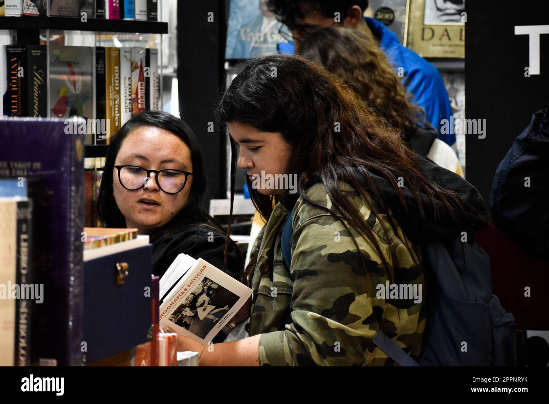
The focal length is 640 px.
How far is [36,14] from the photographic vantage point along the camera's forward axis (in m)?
2.50

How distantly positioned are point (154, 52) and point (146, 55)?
0.05m

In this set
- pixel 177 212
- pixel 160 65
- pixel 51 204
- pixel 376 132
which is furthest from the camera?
pixel 160 65

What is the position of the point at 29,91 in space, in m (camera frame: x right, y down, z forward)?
(-0.97, -0.44, 2.54)

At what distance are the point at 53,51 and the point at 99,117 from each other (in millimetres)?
343

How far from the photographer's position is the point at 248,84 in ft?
6.02

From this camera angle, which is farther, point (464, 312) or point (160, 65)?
point (160, 65)

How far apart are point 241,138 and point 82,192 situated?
2.60 feet

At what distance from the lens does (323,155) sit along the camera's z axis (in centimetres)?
176

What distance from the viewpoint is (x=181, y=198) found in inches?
94.4

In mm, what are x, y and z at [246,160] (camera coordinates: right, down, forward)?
(-81, -121, 1865)

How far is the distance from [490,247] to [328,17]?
1.49 metres

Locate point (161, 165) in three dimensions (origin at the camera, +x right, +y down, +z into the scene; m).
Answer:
(-0.42, -0.13, 2.35)

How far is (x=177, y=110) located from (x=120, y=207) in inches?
53.6

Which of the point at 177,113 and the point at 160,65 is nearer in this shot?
the point at 160,65

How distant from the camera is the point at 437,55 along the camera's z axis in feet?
13.1

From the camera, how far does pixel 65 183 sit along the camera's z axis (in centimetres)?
107

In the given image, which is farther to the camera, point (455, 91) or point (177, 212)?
point (455, 91)

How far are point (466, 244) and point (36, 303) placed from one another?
117 centimetres

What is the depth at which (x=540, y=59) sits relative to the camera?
279 cm

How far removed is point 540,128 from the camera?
2357 mm

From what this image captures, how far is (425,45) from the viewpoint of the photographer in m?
4.02

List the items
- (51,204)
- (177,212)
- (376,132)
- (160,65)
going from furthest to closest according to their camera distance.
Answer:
1. (160,65)
2. (177,212)
3. (376,132)
4. (51,204)
